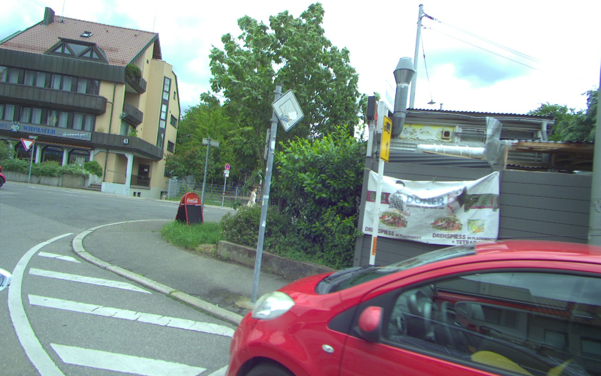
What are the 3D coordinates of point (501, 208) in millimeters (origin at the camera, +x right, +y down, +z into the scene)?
(2624, 150, 4062)

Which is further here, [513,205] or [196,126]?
[196,126]

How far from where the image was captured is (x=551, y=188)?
12.7ft

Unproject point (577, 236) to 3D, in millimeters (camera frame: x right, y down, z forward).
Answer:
(3319, 467, 3712)

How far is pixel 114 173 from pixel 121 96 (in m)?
6.25

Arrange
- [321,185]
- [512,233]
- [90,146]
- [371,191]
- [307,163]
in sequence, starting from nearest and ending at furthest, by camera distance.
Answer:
[512,233], [371,191], [321,185], [307,163], [90,146]

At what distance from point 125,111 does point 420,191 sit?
2824 cm

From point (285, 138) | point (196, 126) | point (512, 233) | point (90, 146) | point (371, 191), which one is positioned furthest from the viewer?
point (196, 126)

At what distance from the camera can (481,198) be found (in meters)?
4.16

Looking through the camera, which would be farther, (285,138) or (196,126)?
(196,126)

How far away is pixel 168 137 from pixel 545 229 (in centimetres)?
3614

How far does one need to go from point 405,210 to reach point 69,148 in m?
28.8

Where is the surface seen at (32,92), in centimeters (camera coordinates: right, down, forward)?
(-2129, -791, 2442)

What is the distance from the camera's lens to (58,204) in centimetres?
1164

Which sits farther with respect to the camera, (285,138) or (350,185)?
(285,138)

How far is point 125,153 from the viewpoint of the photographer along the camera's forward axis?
2576cm

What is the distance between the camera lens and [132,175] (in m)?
29.3

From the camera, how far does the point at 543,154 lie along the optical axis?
610 centimetres

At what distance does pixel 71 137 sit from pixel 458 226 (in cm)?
2932

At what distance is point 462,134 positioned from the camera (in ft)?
21.3

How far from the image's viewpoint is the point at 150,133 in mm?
30761

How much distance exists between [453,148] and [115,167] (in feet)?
89.1

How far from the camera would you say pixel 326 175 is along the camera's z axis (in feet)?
19.9
